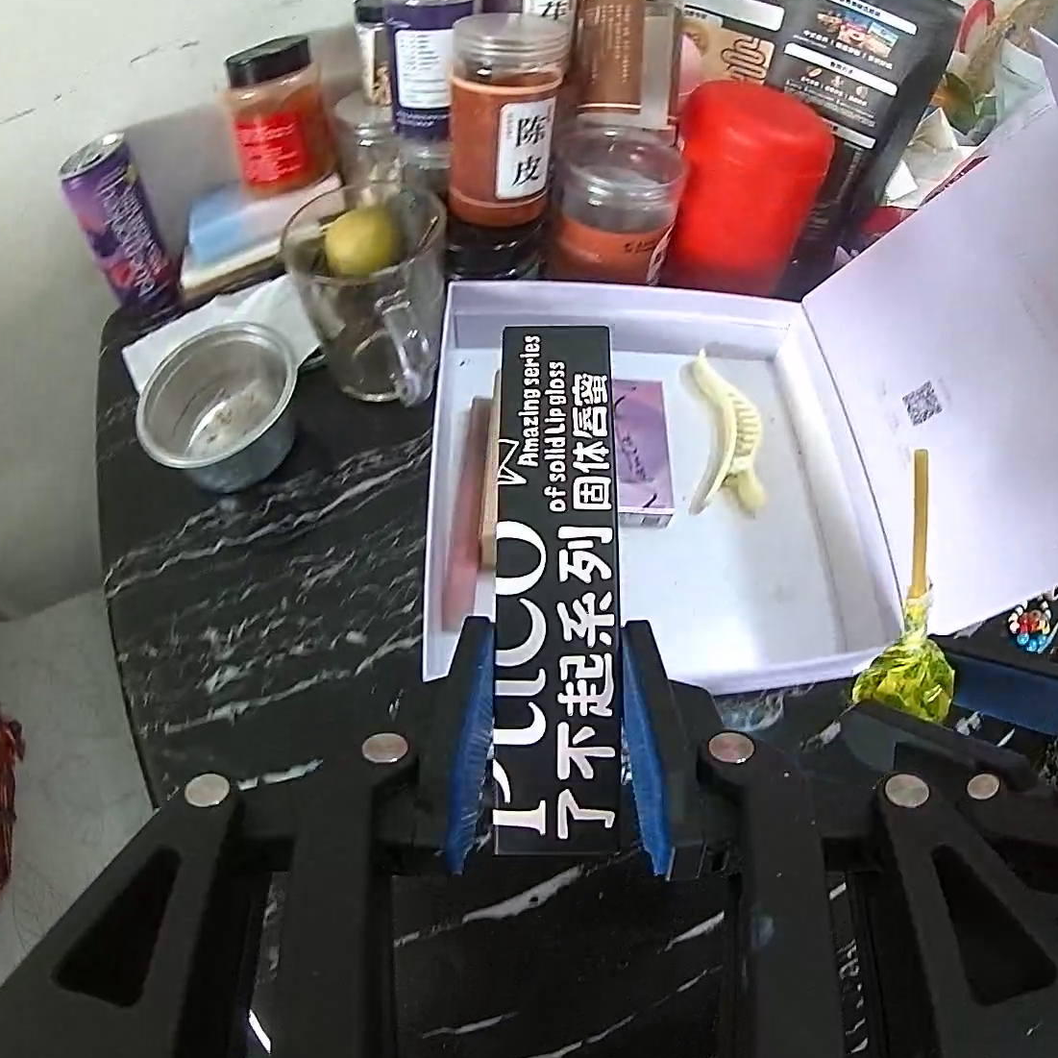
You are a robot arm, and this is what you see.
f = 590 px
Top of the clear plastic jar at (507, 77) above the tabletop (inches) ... 8
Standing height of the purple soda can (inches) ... 6
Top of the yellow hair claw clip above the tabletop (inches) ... 1
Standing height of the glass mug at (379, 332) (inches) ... 4
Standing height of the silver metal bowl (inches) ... 2
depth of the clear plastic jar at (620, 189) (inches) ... 12
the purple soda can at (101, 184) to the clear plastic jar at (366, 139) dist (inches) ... 8
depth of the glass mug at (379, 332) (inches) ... 11
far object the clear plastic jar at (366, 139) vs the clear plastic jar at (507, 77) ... clear plastic jar at (366, 139)
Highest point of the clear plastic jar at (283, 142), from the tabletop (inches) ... 7
